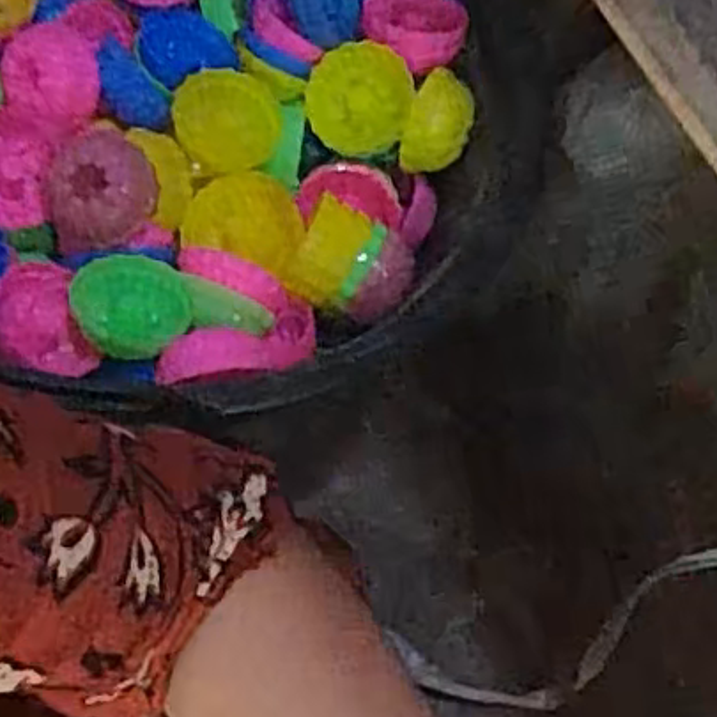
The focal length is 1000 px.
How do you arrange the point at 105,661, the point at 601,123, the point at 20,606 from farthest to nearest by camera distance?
the point at 601,123 → the point at 105,661 → the point at 20,606

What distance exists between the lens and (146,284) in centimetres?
51.0

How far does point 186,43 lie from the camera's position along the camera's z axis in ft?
1.97

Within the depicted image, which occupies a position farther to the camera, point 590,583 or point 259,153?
point 590,583

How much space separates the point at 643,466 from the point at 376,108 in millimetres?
502

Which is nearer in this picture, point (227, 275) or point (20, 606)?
point (20, 606)

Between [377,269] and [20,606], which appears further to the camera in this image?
[377,269]

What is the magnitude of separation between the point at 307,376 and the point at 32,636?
22.2 centimetres

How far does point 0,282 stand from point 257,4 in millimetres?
244

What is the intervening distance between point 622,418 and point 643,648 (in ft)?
0.73

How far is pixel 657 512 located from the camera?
0.81m

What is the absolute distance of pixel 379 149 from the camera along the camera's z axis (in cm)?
58.0

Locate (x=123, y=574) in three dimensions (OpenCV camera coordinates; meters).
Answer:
(-0.070, 0.064, 0.290)

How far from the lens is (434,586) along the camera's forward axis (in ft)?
2.61

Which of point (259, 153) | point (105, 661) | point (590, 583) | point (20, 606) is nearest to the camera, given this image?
point (20, 606)

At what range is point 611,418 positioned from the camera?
3.127 ft

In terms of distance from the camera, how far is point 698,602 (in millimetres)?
809

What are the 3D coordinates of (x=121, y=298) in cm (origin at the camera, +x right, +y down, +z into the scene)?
(-12.2, -3.1, 50.6)

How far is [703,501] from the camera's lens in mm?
914

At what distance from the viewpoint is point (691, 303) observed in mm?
971

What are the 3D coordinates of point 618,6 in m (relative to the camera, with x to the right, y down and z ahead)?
(0.123, -0.168, 0.484)

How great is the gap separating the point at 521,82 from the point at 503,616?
1.577 ft

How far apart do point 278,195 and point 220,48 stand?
12.0 centimetres
